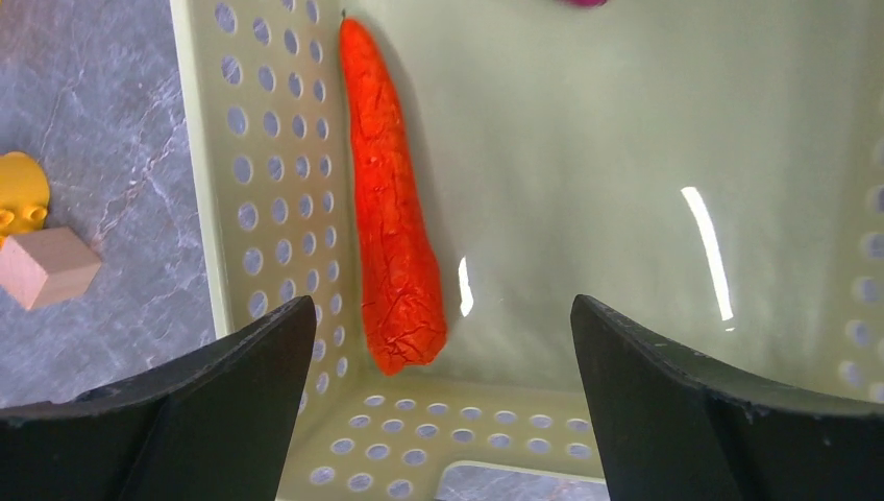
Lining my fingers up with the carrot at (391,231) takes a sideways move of 2.0 centimetres to the left.
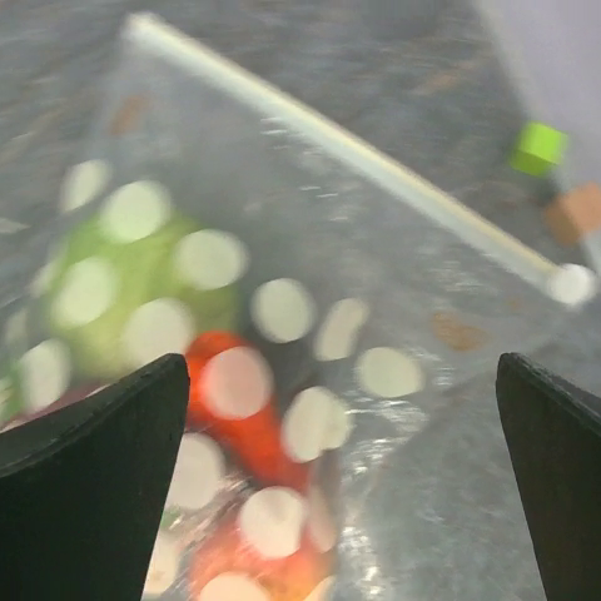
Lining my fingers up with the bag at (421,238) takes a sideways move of 3.6 centimetres to the right.
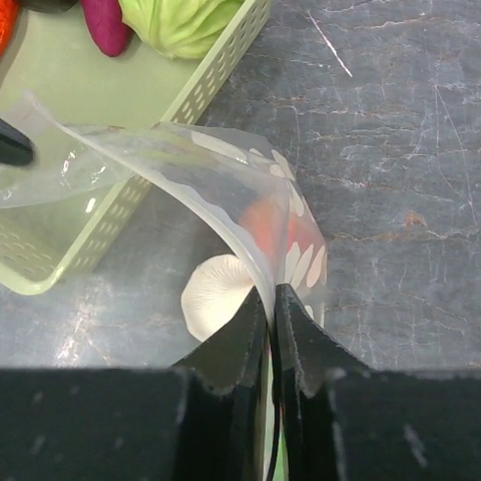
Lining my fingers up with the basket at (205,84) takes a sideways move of 5.0 centimetres to the left.
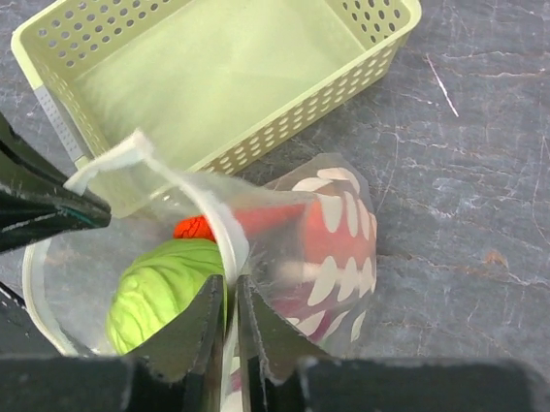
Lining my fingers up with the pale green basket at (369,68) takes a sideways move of 11.4 centimetres to the right.
